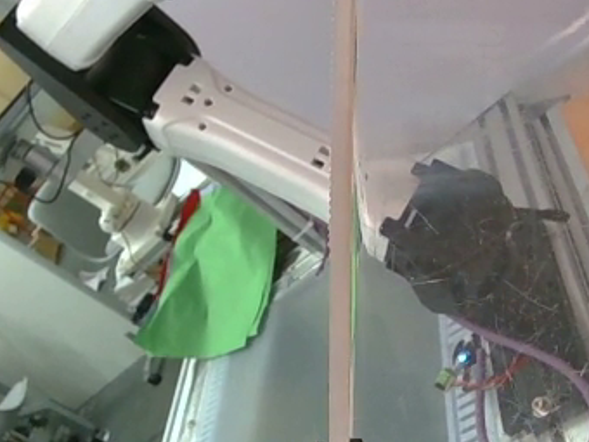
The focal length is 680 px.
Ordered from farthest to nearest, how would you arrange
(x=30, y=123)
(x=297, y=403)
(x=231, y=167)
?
(x=30, y=123), (x=297, y=403), (x=231, y=167)

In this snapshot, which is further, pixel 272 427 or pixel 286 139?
pixel 272 427

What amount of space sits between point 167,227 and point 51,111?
51.4cm

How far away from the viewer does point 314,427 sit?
0.65 m

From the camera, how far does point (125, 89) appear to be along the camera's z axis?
18.81 inches

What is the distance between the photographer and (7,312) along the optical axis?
3086mm

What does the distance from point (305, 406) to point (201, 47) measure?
39.6 cm

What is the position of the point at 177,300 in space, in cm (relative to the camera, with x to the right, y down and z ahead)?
(-16.3, 11.2, 96.6)

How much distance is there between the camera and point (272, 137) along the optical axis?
0.48 m

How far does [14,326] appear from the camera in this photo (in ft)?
10.22

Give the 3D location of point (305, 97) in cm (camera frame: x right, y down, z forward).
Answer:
(1.4, -13.9, 77.6)

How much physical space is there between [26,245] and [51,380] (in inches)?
25.70

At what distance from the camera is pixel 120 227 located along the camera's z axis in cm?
138.9

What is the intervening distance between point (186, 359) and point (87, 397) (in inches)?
101.41

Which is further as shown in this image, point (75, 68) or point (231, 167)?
point (231, 167)

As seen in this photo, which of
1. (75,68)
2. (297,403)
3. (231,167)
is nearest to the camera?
(75,68)

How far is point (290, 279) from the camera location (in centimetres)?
88.8

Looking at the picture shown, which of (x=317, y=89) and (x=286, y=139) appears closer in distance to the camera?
(x=286, y=139)

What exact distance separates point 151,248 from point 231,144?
0.92 meters

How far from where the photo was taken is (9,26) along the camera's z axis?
43.6 cm

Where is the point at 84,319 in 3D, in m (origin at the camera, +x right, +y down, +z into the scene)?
(-0.957, 0.452, 3.157)

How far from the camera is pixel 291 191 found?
0.49 m

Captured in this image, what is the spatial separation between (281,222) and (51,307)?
252.0cm
